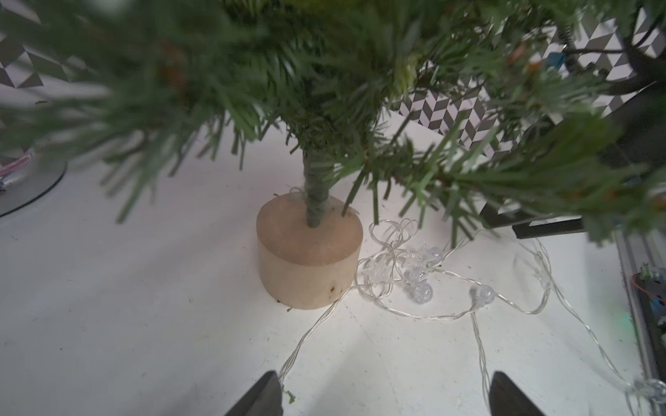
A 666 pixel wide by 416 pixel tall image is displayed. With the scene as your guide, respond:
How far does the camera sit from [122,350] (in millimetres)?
178

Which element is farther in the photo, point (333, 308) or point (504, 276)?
point (504, 276)

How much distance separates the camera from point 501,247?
0.975 ft

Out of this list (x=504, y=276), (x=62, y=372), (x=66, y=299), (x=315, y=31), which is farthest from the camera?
(x=504, y=276)

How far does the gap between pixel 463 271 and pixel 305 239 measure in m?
0.173

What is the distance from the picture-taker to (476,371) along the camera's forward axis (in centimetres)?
19.5

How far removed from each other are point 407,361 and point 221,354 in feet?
0.416

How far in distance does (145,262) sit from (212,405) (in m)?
0.115

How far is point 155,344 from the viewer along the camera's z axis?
183mm

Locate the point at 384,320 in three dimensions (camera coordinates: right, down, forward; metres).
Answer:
(0.042, 0.084, 0.215)

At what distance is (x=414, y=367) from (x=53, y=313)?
0.780 feet

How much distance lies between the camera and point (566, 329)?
0.231 metres

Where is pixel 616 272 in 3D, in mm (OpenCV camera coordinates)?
(341, 73, 297)

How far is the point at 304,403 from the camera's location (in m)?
0.168

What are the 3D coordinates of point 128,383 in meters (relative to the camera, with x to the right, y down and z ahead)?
(-0.114, 0.093, 0.166)

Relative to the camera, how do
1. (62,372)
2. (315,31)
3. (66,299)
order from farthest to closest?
(66,299), (62,372), (315,31)

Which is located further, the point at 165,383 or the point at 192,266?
the point at 192,266

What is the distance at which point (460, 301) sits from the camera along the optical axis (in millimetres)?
238

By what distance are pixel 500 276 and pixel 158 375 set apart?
291 millimetres

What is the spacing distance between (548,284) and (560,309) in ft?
0.088

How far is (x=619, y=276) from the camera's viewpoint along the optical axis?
29.4 cm

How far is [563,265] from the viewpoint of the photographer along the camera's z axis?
0.955 feet

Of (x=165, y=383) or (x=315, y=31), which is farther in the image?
(x=165, y=383)
